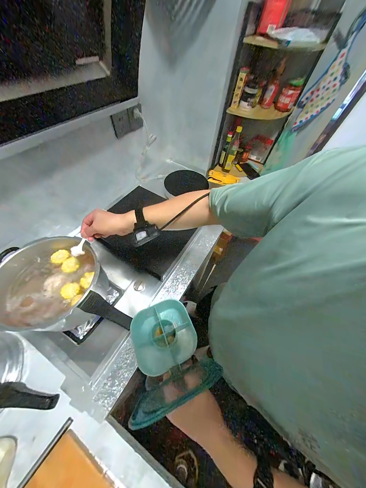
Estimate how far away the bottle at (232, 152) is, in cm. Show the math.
Edge pixels: (240, 126), (225, 172)
Physical size ≈ 30.2 cm
Size in pixels = √((240 - 225)² + (172 - 126)²) = 48 px
Focal length ≈ 160 px
Depth = focal length · physical size / size in pixels = 160 · 30.2 / 48 = 100.7 cm
